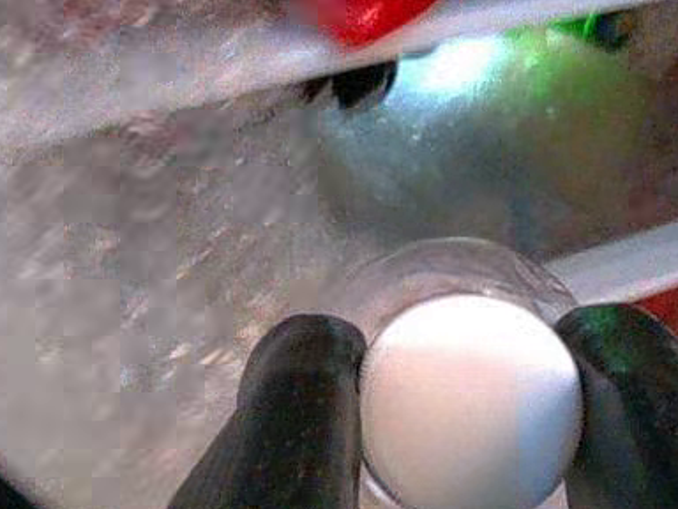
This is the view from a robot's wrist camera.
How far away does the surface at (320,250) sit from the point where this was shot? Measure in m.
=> 0.200
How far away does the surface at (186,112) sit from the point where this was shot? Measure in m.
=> 0.175
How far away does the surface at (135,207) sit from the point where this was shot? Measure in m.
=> 0.166
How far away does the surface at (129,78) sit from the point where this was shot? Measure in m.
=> 0.164
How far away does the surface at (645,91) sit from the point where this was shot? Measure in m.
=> 0.474
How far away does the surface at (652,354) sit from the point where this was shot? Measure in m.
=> 0.081
